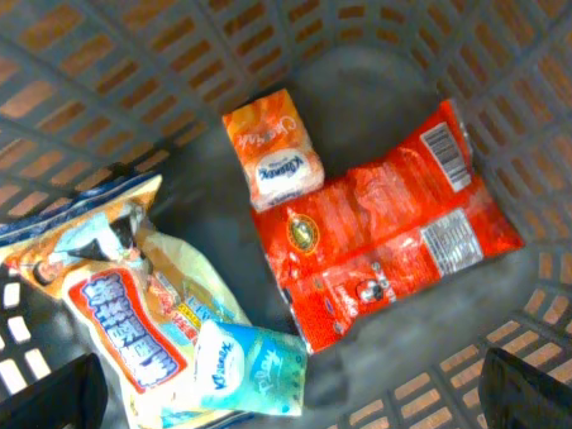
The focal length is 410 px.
Input: Left or right: which direction should I push the black-and-white barcode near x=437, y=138 to close its gap with the photo's centre line?
Output: left
Input: Trimming the picture from its right side, which would disappear sooner: the orange snack packet near x=282, y=165 or the black-and-white barcode?
Output: the black-and-white barcode
Input: If this photo were placed immediately to the right of another photo, would the grey basket near x=55, y=94 be closer to the join than to this photo's outer edge?
Output: yes
